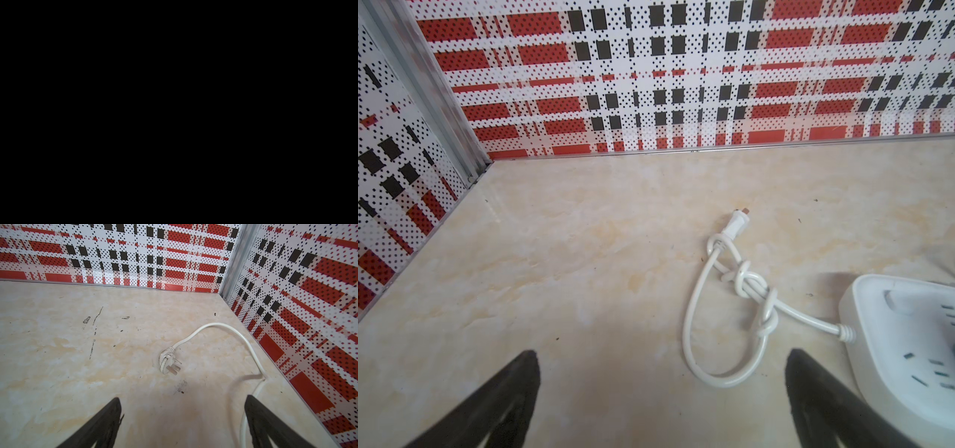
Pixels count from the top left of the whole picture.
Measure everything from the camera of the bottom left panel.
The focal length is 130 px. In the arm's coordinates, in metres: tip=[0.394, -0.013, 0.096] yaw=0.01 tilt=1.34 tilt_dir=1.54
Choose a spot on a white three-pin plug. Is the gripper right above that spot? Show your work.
White three-pin plug: pixel (168, 362)
Going straight down, the gripper lands at: (169, 436)
Offset right in the image ≈ -0.008 m
Offset up in the image ≈ 0.080 m
Image right, in the arm's axes = (cos(yaw), sin(yaw)) = (cos(0.01), sin(0.01)) = (1.000, 0.010)
Image up, in the arm's axes = (-sin(yaw), cos(yaw)) = (-0.010, 1.000)
Move = offset right × image right + offset up × image up = -0.008 × (1.000, 0.010) + 0.080 × (-0.010, 1.000) = (-0.009, 0.080) m
New position = tip + move = (0.394, -0.013) + (-0.009, 0.080) = (0.385, 0.067) m
Length of the move = √((-0.009)² + 0.080²) = 0.081 m
Lined up (within 0.02 m)? 0.081 ≥ 0.02, so no
